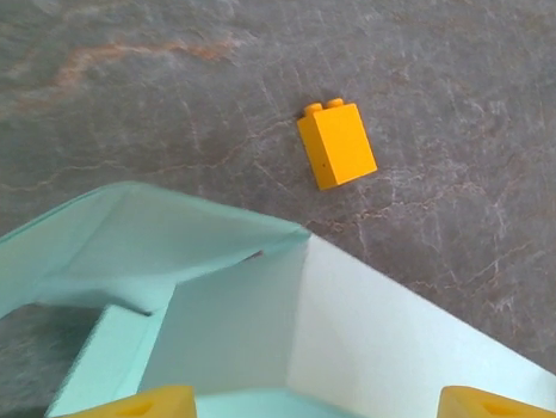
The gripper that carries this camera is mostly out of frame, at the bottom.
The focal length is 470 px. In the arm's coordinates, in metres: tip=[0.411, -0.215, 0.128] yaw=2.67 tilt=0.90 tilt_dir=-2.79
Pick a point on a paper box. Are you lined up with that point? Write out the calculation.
Paper box: pixel (317, 364)
Where the gripper would land if lowered straight down: (314, 407)
Error right in the picture ≈ 0.002 m
Error up in the picture ≈ 0.008 m
Picture right, in the arm's axes = (cos(yaw), sin(yaw)) = (cos(2.67), sin(2.67)) = (-0.891, 0.454)
Picture up, in the arm's axes = (-sin(yaw), cos(yaw)) = (-0.454, -0.891)
Move = error right * picture right + error up * picture up = 0.002 * (-0.891, 0.454) + 0.008 * (-0.454, -0.891) = (-0.005, -0.006) m
Target = tip + move = (0.411, -0.215) + (-0.005, -0.006) = (0.406, -0.221) m
Length of the move = sqrt((-0.005)^2 + (-0.006)^2) = 0.008 m
Lined up (within 0.02 m)? 0.008 < 0.02, so yes
